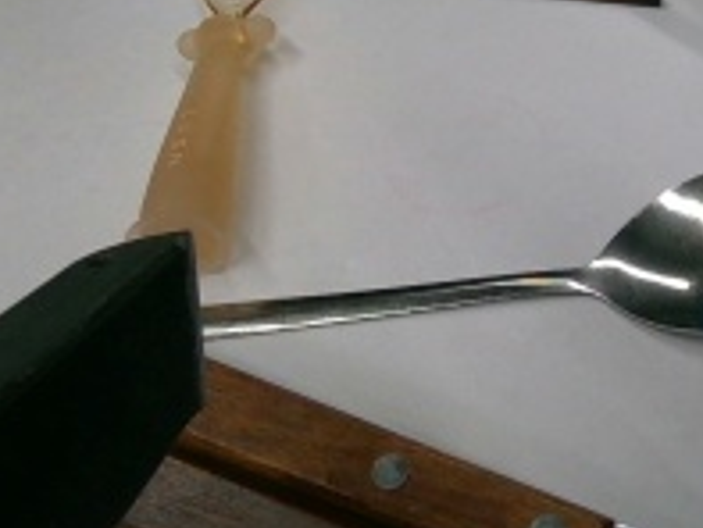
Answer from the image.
From the lens, pixel x=554, y=497 is about 123 millimetres away.
Of pixel x=80, y=280 and pixel x=636, y=319, the camera is farther from pixel x=636, y=319.
Going straight from the knife at x=397, y=476 to pixel x=554, y=497 covers 26 millimetres.
Of the knife at x=397, y=476 and pixel x=94, y=247, the shallower in depth is the knife at x=397, y=476.
The actual distance between pixel x=94, y=247 and pixel x=636, y=319 is close to 123 millimetres.
Measured in 3D, the distance from pixel x=80, y=280 to pixel x=219, y=344 is 86 millimetres.
Measured from the camera, pixel x=219, y=344 is 166 millimetres away.
Measured from the camera, pixel x=226, y=240 is 177 millimetres away.
